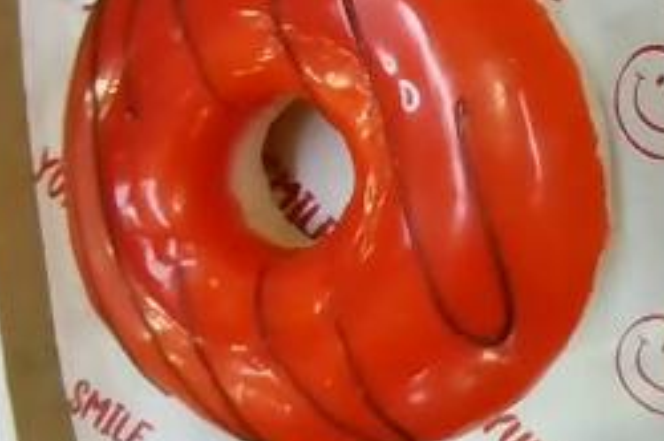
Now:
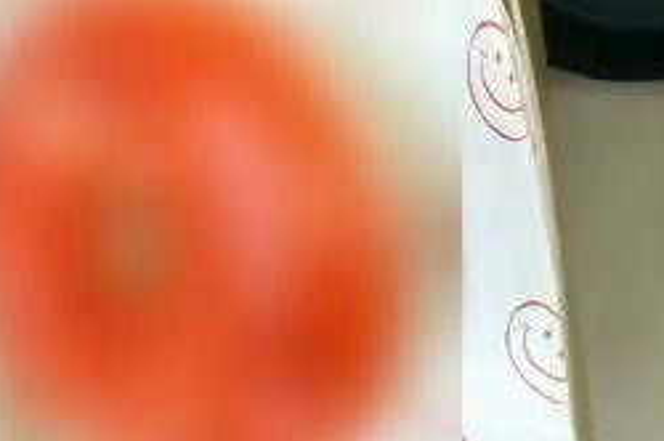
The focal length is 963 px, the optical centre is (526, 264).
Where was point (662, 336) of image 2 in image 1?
out of view
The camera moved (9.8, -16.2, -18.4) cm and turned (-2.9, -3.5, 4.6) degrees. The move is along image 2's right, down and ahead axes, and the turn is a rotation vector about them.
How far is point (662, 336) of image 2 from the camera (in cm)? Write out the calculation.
Same point in image 1: out of view, so can't triangulate
Depth by eye ≈ 27.5 cm
